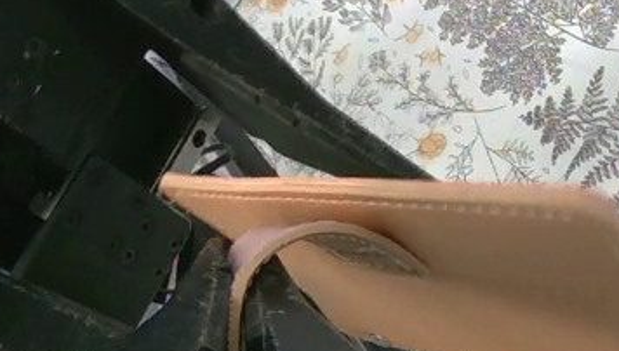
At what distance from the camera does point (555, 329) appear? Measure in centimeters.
14.9 cm
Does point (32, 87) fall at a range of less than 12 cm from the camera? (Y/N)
N
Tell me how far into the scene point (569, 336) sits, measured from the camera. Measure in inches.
5.8 in
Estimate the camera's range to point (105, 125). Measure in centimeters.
19.6 cm
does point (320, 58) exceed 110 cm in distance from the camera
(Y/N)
N
